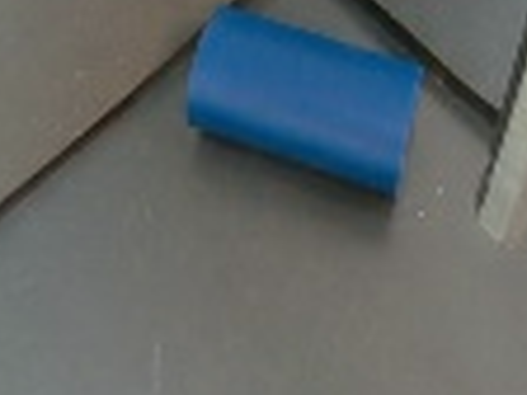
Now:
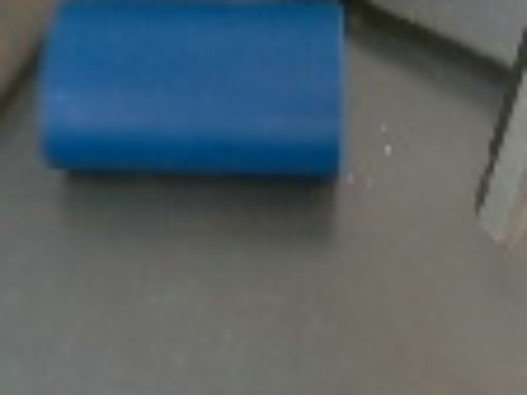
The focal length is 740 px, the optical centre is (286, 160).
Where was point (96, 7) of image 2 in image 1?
[241, 21]
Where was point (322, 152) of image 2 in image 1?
[385, 174]
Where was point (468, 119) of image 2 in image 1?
hidden
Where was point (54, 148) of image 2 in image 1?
[194, 111]
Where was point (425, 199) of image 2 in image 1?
[461, 239]
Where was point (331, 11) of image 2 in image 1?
[412, 74]
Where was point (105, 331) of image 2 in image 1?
[206, 256]
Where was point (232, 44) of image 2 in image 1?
[333, 79]
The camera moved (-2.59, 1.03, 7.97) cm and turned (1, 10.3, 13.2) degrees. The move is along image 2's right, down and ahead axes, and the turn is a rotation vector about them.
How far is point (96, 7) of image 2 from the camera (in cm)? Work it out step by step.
In image 1: (241, 21)
Lens distortion: small, but non-square pixels can throw off triangulation
Depth by eye ≈ 25.5 cm
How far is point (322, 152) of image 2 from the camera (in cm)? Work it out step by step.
In image 1: (385, 174)
Lens distortion: small
With the camera's turn undone = (385, 174) rotated by (-1, -10.3, -13.2) degrees = (255, 179)
Parallax in x = 255 - 322 = -67 px
Pixels from centre = 255 - 286 = -31 px
Depth = (focal length * move right - pixels from centre * move ahead) / parallax = (740 * (-2.59) - (-31) * 7.97) / (-67) = (-1916.6 - (-247.07)) / (-67) = -1669.53 / (-67) = 24.9 cm
